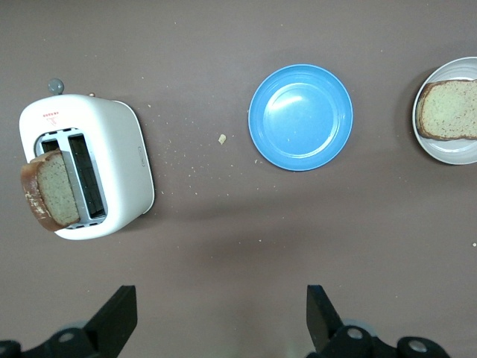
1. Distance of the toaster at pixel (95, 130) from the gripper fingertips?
Approximately 357 millimetres
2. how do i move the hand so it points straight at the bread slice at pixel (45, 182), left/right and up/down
Left 250 millimetres, then up 43 millimetres
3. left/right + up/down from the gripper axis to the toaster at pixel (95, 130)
Left 205 millimetres, then up 115 millimetres
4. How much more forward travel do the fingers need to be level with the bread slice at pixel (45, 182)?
Approximately 222 millimetres
